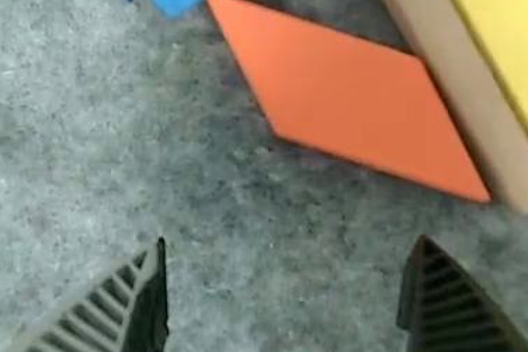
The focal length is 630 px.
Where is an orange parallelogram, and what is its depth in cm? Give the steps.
Position in the image: (344, 96)
Endpoints: (331, 151), (367, 41)
Size in the image = √((367 - 331)² + (151 - 41)²) = 116 px
True size ≈ 2.5 cm
Depth = focal length × true size / size in the image = 630 × 2.5 / 116 = 13.6 cm
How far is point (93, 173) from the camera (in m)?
0.149
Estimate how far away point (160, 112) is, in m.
0.147
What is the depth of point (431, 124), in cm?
13.7
